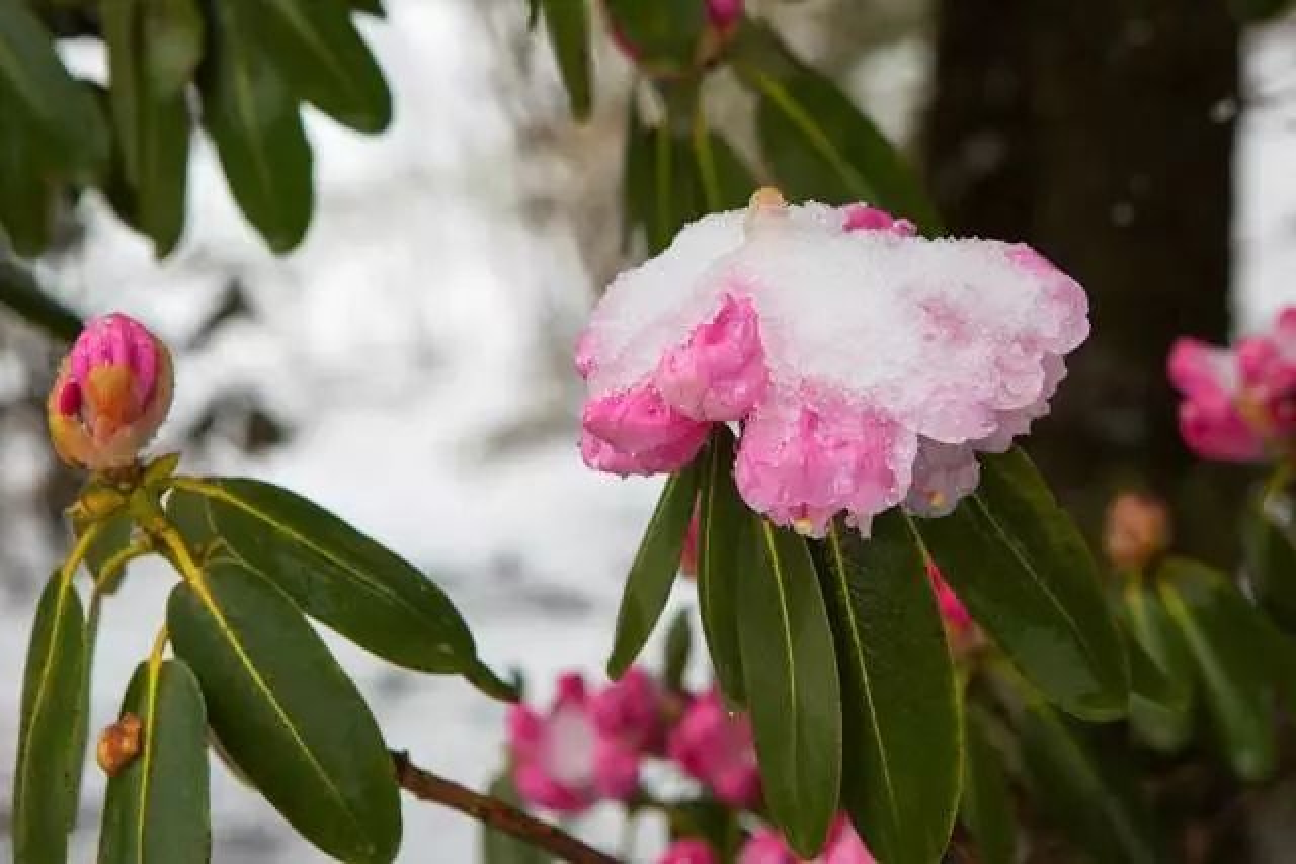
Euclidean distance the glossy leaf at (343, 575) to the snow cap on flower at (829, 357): 162 mm
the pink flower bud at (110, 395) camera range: 688 mm
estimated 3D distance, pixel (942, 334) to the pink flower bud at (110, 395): 215 mm
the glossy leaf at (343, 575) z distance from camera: 709 mm
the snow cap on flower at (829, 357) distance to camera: 615 mm
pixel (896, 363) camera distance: 608 mm
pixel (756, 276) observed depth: 630 mm
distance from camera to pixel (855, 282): 631 mm
